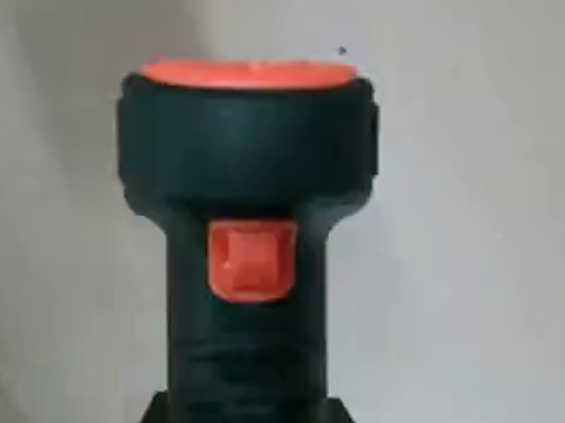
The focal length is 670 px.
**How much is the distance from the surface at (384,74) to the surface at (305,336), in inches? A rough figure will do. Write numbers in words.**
eight inches

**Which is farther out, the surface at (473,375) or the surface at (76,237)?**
the surface at (473,375)

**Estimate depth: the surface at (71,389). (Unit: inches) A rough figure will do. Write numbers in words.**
fifteen inches

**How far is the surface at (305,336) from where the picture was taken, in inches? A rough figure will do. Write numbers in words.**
five inches

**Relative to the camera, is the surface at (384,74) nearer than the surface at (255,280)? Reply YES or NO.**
NO

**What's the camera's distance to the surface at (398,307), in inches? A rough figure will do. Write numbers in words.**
fourteen inches

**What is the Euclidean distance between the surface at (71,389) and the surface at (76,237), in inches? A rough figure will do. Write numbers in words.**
four inches

